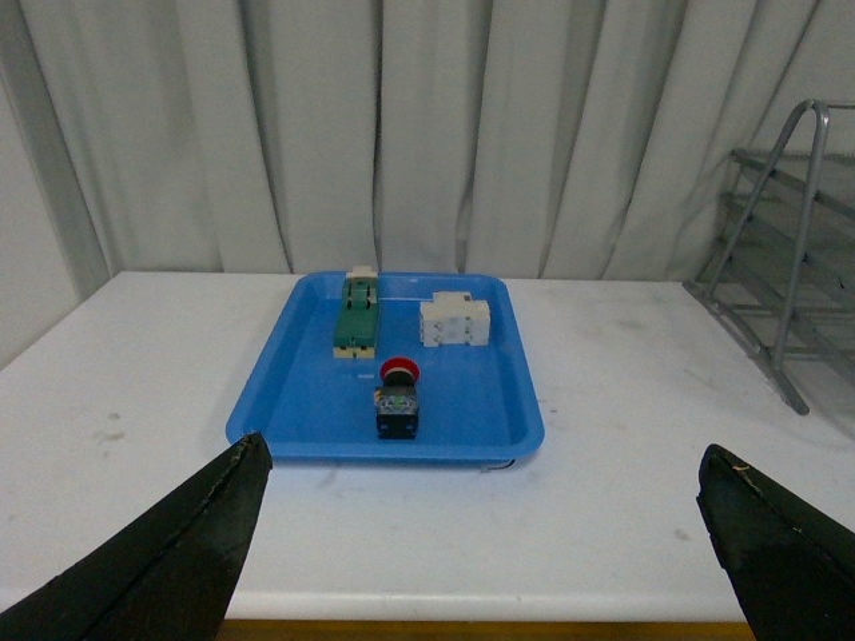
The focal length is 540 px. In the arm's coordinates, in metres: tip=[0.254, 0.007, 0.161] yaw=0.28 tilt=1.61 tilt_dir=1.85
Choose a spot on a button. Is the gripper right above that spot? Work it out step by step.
Button: at (397, 398)
Spot straight below the gripper: below the picture
Gap right in the picture ≈ -0.031 m
Gap up in the picture ≈ 0.302 m
Picture right, in the arm's axes = (cos(yaw), sin(yaw)) = (cos(0.28), sin(0.28)) = (0.961, 0.276)
Picture up, in the arm's axes = (-sin(yaw), cos(yaw)) = (-0.276, 0.961)
Move = gap right × picture right + gap up × picture up = -0.031 × (0.961, 0.276) + 0.302 × (-0.276, 0.961) = (-0.113, 0.282) m
New position = tip + move = (0.254, 0.007) + (-0.113, 0.282) = (0.141, 0.289) m
Length of the move = √((-0.113)² + 0.282²) = 0.304 m
Lined up (within 0.02 m)? 0.304 ≥ 0.02, so no
